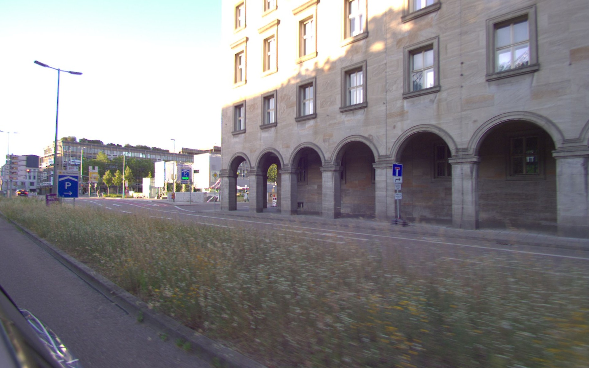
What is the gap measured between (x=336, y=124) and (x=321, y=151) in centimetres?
187

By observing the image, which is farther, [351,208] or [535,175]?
[351,208]

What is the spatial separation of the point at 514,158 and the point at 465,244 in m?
7.80

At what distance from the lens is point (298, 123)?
20.4 m

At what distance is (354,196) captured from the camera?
21.3 metres

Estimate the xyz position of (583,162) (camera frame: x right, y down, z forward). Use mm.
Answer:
(10487, -706, 10941)

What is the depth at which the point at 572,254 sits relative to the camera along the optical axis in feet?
29.2

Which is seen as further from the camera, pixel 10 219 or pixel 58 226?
pixel 10 219

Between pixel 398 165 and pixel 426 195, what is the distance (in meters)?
4.32

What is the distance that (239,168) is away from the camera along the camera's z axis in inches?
1075

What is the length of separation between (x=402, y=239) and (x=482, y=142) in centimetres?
605

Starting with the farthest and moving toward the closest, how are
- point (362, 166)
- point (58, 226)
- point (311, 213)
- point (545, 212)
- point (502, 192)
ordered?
point (311, 213) → point (362, 166) → point (502, 192) → point (545, 212) → point (58, 226)

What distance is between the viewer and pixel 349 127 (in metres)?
17.7

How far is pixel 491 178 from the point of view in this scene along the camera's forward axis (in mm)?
15795

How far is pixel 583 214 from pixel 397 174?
6765mm

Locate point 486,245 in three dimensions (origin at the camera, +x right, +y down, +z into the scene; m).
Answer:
(6.70, 2.08, 10.42)

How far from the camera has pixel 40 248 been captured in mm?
7802

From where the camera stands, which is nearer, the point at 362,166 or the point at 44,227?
the point at 44,227

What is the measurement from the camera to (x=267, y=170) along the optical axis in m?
29.6

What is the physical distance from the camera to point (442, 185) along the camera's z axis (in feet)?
57.1

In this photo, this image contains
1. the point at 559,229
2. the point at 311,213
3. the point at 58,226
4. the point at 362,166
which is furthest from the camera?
the point at 311,213

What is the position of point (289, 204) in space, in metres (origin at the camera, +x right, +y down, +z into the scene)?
(-0.06, 1.43, 20.90)

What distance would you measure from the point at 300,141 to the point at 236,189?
9.19 metres
